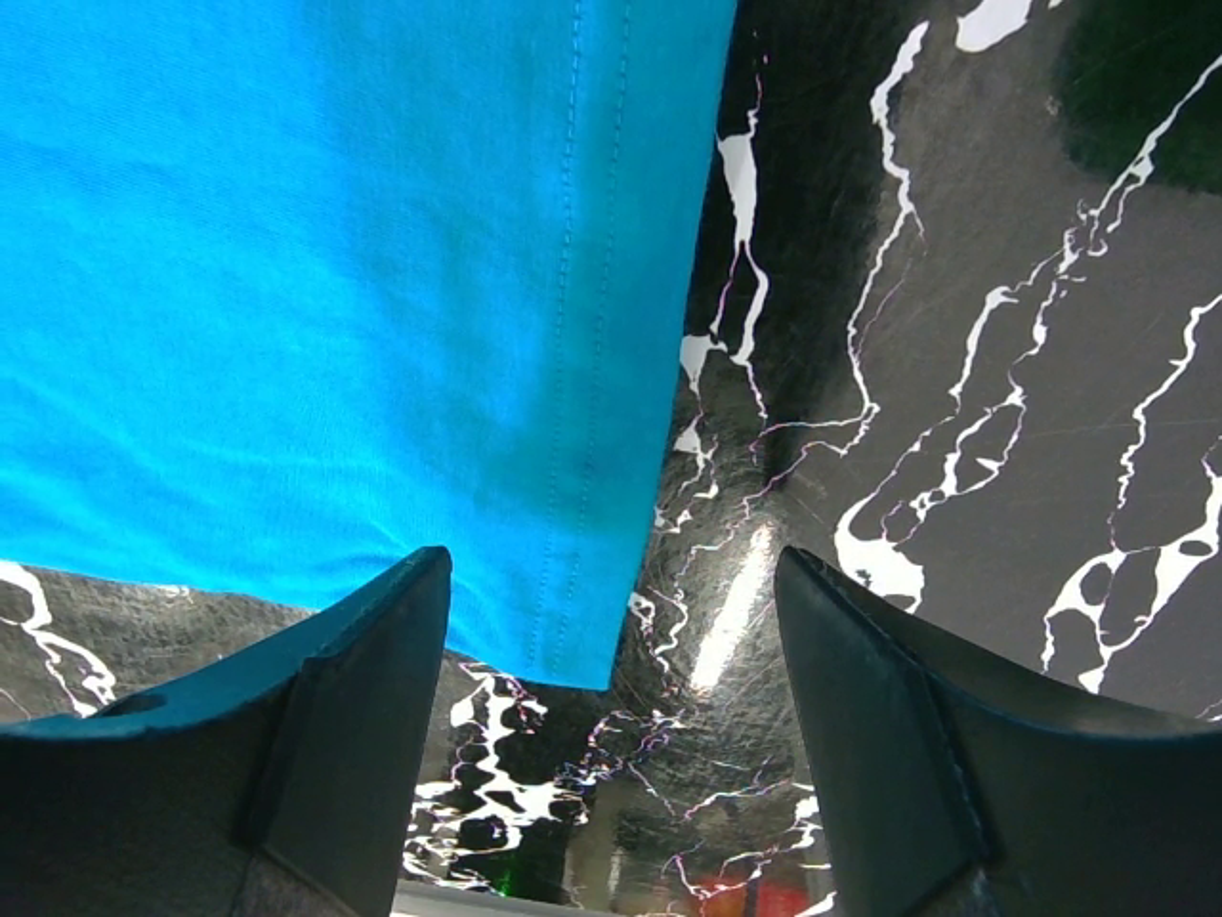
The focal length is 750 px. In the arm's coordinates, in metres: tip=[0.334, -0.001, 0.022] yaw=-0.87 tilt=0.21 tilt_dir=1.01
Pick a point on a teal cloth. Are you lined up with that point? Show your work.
Teal cloth: pixel (346, 258)
Spot straight below the gripper: (614, 522)
Gap right in the image ~ -0.045 m
Gap up in the image ~ 0.057 m
Image right, in the arm's axes = (cos(yaw), sin(yaw)) = (cos(-0.87), sin(-0.87)) = (0.645, -0.764)
Image up, in the arm's axes = (-sin(yaw), cos(yaw)) = (0.764, 0.645)
Move = gap right * image right + gap up * image up = -0.045 * (0.645, -0.764) + 0.057 * (0.764, 0.645) = (0.015, 0.071) m
Goal = tip + move = (0.334, -0.001) + (0.015, 0.071) = (0.349, 0.070) m
Distance to move = sqrt(0.015**2 + 0.071**2) = 0.073 m
Lined up (within 0.02 m)? 0.073 >= 0.02, so no
